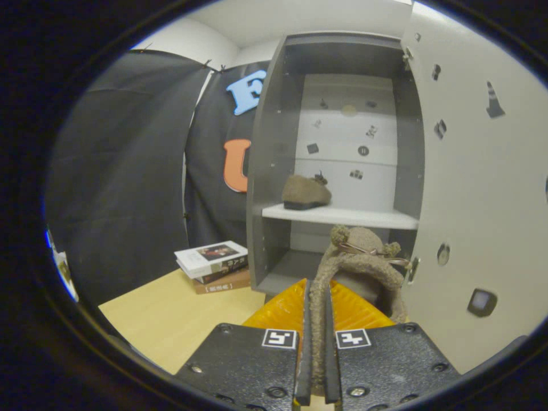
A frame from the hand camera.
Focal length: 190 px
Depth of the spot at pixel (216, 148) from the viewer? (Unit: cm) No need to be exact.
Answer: 98 cm
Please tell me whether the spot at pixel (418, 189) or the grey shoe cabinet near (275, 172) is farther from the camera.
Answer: The grey shoe cabinet near (275, 172)
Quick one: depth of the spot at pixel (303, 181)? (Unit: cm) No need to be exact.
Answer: 41 cm
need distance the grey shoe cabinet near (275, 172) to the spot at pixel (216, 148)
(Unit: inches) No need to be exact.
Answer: 26 in
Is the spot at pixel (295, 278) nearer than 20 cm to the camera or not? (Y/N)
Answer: N
